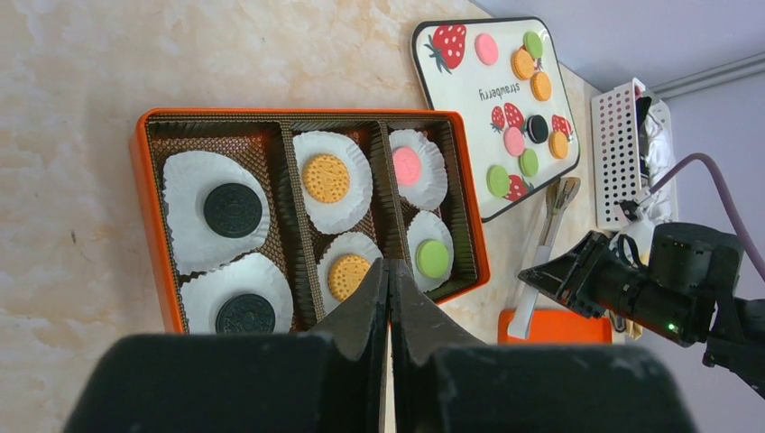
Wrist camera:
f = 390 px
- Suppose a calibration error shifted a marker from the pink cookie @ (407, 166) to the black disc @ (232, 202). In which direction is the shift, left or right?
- Left
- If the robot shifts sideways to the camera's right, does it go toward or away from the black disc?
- Away from
